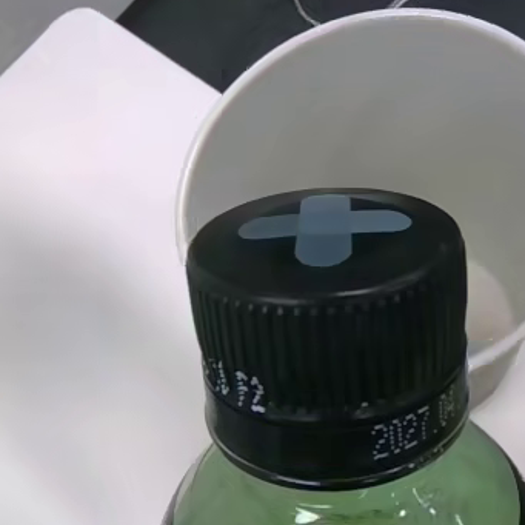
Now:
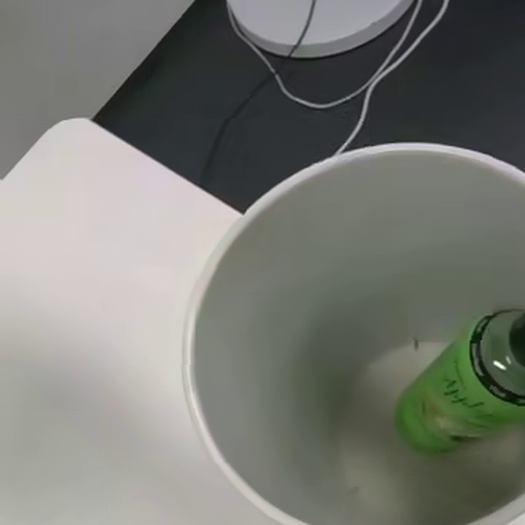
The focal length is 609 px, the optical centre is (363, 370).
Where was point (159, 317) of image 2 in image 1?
[160, 209]
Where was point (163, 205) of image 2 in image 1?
[170, 99]
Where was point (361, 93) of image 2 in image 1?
hidden
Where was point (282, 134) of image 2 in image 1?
hidden
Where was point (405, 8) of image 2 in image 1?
out of view
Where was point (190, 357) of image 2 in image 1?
[183, 206]
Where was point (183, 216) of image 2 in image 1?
[189, 110]
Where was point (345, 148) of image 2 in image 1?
hidden
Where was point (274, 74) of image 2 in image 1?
out of view
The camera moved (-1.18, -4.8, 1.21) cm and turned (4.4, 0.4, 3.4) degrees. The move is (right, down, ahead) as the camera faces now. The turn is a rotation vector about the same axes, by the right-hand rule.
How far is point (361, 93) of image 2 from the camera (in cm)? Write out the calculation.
Match in image 1: hidden, so can't triangulate
Estimated depth ≈ 156.5 cm
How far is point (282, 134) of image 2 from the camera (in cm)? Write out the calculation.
Match in image 1: hidden, so can't triangulate
Estimated depth ≈ 156.6 cm
